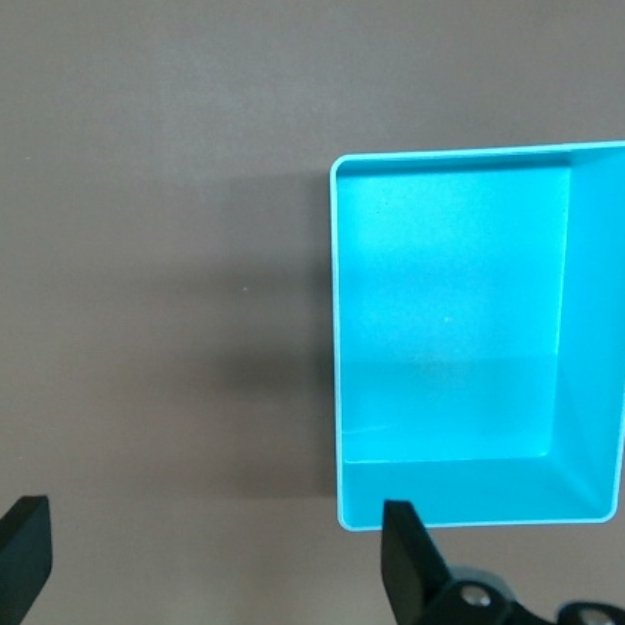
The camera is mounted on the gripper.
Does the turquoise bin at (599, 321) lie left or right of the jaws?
right
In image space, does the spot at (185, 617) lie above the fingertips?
No.
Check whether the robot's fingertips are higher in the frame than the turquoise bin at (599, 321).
No.
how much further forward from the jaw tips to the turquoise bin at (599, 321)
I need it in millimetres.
The turquoise bin at (599, 321): 321 mm.
